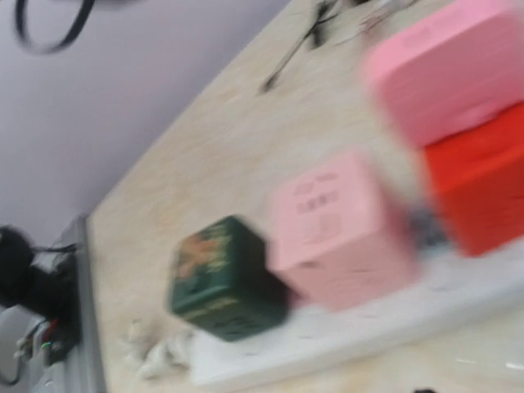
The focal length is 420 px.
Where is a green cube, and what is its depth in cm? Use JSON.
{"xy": [221, 278], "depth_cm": 22.7}
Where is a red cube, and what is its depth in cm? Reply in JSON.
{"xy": [480, 177], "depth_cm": 15.6}
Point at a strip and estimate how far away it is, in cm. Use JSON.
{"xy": [327, 345], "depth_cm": 23.3}
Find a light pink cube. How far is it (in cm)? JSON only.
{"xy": [340, 229], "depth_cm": 19.3}
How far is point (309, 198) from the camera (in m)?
0.22
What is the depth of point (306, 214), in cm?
21.4
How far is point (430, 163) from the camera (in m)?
0.17
